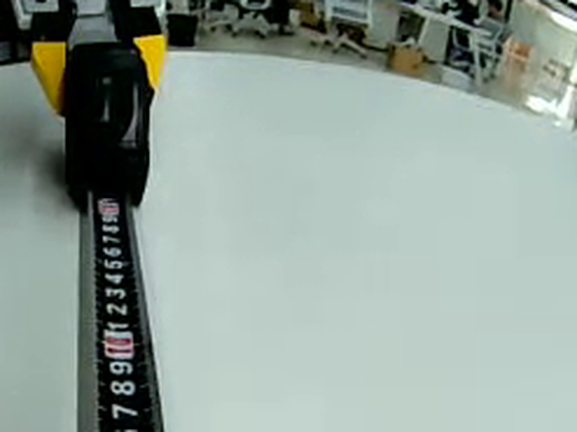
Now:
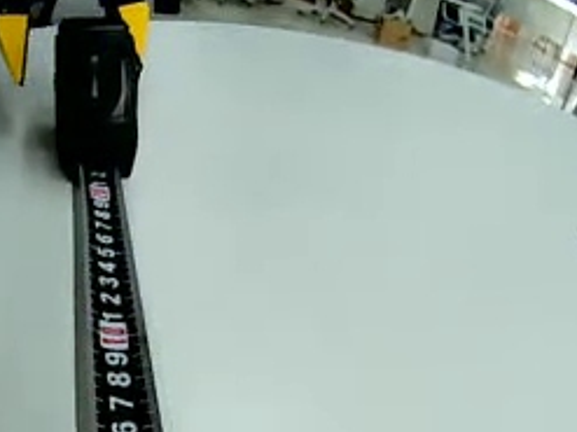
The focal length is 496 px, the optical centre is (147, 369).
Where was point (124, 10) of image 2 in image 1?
[140, 41]
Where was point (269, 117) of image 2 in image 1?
[282, 147]
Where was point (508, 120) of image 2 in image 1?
[520, 145]
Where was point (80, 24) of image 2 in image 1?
[93, 49]
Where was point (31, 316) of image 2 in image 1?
[37, 349]
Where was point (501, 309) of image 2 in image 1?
[520, 337]
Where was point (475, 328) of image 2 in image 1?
[494, 357]
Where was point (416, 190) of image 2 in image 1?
[432, 217]
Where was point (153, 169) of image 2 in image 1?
[164, 199]
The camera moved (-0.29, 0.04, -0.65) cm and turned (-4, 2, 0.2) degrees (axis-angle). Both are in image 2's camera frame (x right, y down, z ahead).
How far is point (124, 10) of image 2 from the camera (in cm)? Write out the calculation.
In image 1: (140, 41)
Lens distortion: too large to triangulate
Depth by eye ≈ 24.8 cm
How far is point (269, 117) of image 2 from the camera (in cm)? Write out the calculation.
In image 1: (282, 147)
Lens distortion: too large to triangulate
Depth by eye ≈ 32.6 cm
